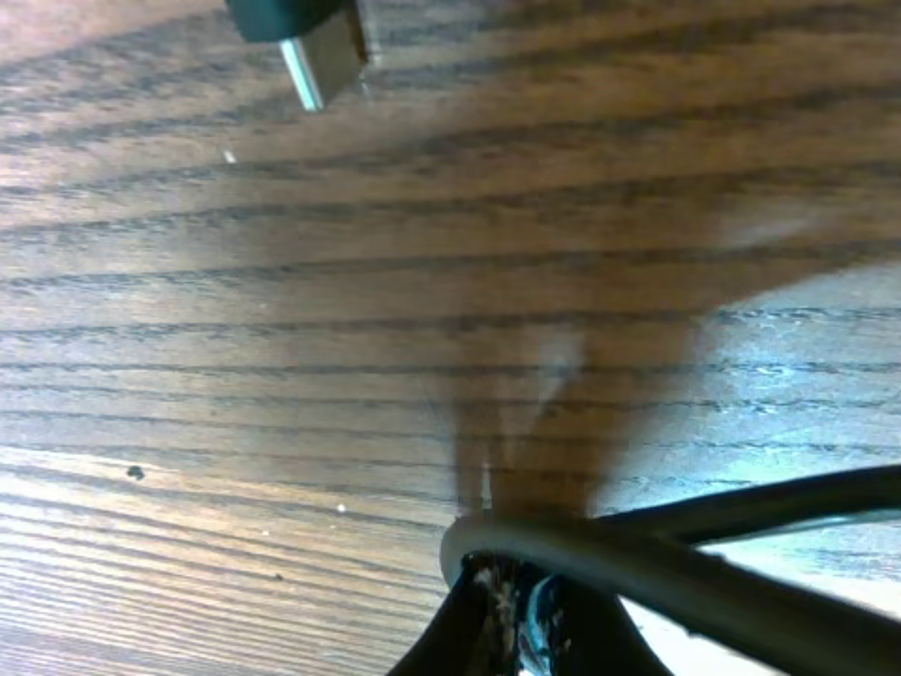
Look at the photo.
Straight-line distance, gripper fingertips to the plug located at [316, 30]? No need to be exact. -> 8cm.
